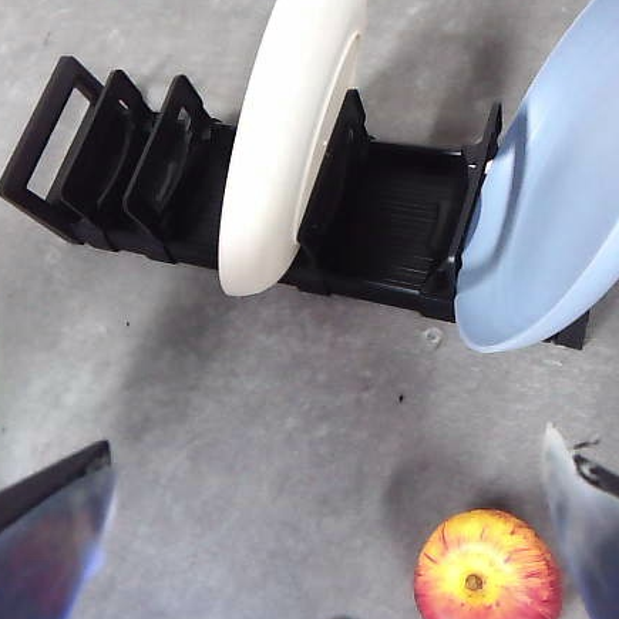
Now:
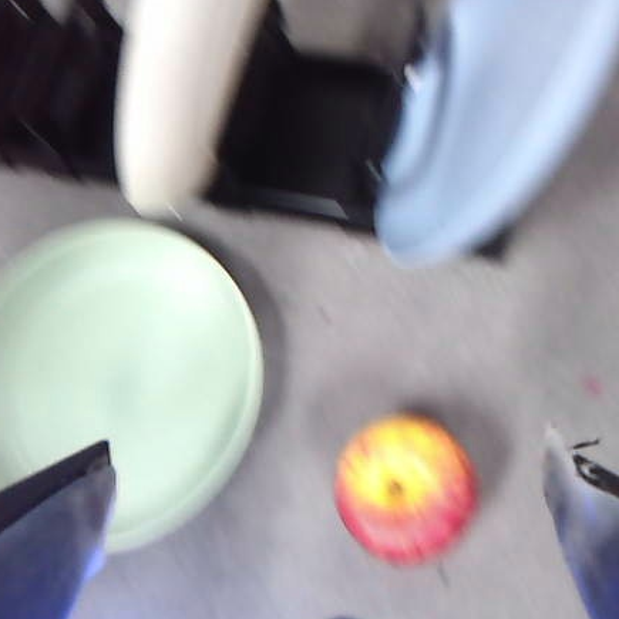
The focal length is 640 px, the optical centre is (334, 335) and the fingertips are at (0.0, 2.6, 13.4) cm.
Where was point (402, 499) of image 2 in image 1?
[482, 593]
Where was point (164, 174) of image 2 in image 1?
[253, 256]
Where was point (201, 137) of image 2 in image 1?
[289, 228]
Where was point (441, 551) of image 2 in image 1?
out of view
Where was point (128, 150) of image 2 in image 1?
[222, 233]
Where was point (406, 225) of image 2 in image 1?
[481, 310]
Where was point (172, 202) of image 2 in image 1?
[259, 283]
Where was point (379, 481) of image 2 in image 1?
[457, 573]
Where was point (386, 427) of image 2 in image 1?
[465, 518]
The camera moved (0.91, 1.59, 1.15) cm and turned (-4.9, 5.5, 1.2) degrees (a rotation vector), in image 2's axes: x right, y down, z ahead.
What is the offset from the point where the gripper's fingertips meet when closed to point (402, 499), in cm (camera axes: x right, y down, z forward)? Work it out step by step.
Match in image 1: (482, 593)
Lens distortion: small
Corrected for the turn = (482, 593) rotated by (4.9, -5.5, -1.2) degrees = (420, 525)
Shift in y = 525 − 499 = 26 px
Pixels from centre = 525 − 335 = 190 px
Depth = (focal length × move down − pixels from centre × move ahead) ÷ shift = (640 × 1.59 − 190 × 1.15) ÷ 26 = (1017.6 − 218.5) ÷ 26 = 799.1 ÷ 26 = 30.7 cm
Right of the camera = (x − centre x) × depth ÷ focal length = (402 − 334) × 30.7 ÷ 640 = 3.3 cm
Down from the camera = (y − centre y) × depth ÷ focal length = (499 − 335) × 30.7 ÷ 640 = 7.9 cm
Offset = (right, down, depth) − fingertips = (3.3, 7.9, 30.7) − (0.0, 2.6, 13.4) = (3.3, 5.3, 17.3) cm
Would the fingertips close on that exact spot? no
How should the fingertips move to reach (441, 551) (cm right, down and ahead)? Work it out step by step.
Match in image 1: out of view, so can't triangulate
Depth ≈ 30.2 cm
Right of the camera = (x − centre x) × depth ÷ focal length = (441 − 334) × 30.2 ÷ 640 = 5.0 cm
Down from the camera = (y − centre y) × depth ÷ focal length = (551 − 335) × 30.2 ÷ 640 = 10.2 cm
Offset = (right, down, depth) − fingertips = (5.0, 10.2, 30.2) − (0.0, 2.6, 13.4) = (5.0, 7.6, 16.8) cm
Would the fingertips close on that exact spot? no
